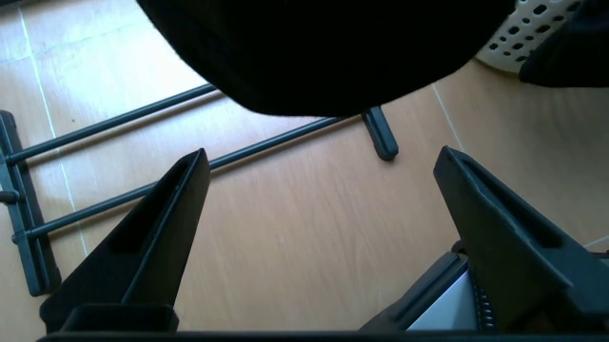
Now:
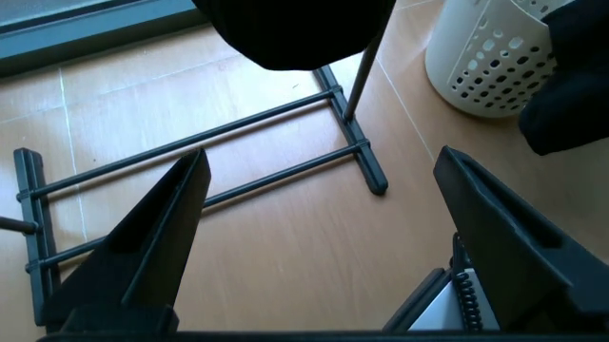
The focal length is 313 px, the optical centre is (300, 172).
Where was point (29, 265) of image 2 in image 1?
[15, 236]
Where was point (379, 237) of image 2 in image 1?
[385, 207]
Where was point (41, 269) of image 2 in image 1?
[28, 240]
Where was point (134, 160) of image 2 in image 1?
[117, 121]
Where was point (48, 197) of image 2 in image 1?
[26, 162]
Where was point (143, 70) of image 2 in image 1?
[119, 13]
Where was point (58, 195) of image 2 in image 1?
[38, 159]
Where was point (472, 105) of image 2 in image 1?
[500, 59]
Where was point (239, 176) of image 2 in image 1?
[234, 139]
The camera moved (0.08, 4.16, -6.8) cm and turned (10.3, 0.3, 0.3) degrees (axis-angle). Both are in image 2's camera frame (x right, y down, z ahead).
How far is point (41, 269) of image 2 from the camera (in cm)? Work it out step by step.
In image 1: (28, 240)
Lens distortion: small
Without the rotation = (28, 240) rotated by (-10.3, -0.3, -0.3) degrees = (10, 304)
Disparity in y = 304 − 269 = 35 px
Pixels from centre = 304 − 172 = 132 px
Depth = (focal length × move down − pixels from centre × move ahead) ÷ disparity = (313 × 4.16 − 132 × (-6.8)) ÷ 35 = (1302.08 − (-897.6)) ÷ 35 = 2199.68 ÷ 35 = 62.8 cm
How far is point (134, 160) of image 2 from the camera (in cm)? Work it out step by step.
In image 1: (117, 121)
Lens distortion: small
Without the rotation = (117, 121) rotated by (-10.3, -0.3, -0.3) degrees = (117, 179)
Disparity in y = 179 − 160 = 19 px
Pixels from centre = 179 − 172 = 7 px
Depth = (focal length × move down − pixels from centre × move ahead) ÷ disparity = (313 × 4.16 − 7 × (-6.8)) ÷ 19 = (1302.08 − (-47.6)) ÷ 19 = 1349.68 ÷ 19 = 71.0 cm
